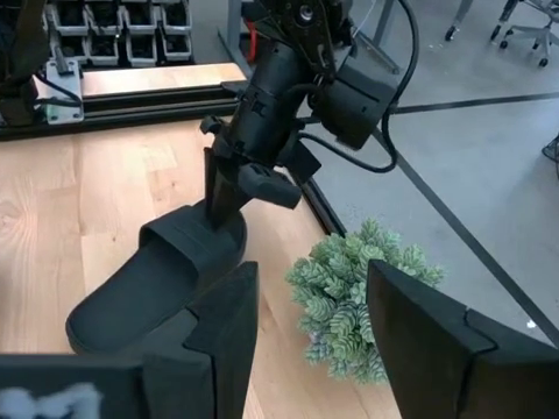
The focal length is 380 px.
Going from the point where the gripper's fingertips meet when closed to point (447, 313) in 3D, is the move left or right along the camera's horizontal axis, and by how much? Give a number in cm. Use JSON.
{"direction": "right", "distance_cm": 2.3}

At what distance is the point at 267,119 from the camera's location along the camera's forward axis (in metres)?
0.370

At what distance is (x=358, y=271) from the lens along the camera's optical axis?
320 mm

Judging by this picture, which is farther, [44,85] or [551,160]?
[551,160]

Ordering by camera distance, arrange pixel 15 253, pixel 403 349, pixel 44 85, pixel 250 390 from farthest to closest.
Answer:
pixel 44 85
pixel 15 253
pixel 250 390
pixel 403 349

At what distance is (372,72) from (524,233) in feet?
6.268

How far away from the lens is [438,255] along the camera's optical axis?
1682 millimetres

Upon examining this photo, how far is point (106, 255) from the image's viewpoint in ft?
1.454

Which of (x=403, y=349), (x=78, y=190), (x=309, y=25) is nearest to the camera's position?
(x=403, y=349)

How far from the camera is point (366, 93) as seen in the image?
35.9 cm

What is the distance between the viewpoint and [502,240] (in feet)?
5.972

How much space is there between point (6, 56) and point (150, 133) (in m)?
0.209

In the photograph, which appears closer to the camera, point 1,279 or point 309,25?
point 309,25

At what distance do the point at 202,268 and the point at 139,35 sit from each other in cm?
208.0

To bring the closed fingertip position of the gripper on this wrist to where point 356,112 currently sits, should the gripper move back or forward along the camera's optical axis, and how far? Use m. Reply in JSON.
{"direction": "forward", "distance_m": 0.255}

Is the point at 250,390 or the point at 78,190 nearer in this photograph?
the point at 250,390

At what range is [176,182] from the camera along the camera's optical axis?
1.780 ft

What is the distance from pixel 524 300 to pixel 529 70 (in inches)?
106.73

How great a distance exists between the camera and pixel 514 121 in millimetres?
2685

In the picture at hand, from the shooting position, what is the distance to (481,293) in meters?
1.568

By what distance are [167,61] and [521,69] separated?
3.087 meters

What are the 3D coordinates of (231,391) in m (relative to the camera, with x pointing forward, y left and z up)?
(0.070, 0.009, -0.034)

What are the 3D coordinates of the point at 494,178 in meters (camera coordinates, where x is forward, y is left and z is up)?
(2.166, -1.237, 0.178)

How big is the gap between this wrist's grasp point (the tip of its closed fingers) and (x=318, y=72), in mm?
287

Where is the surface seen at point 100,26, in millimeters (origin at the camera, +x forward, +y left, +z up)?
(1960, 943, 967)

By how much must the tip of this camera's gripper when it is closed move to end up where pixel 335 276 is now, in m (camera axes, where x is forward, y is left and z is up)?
(0.227, -0.041, -0.040)

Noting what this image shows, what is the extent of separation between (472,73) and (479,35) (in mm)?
992
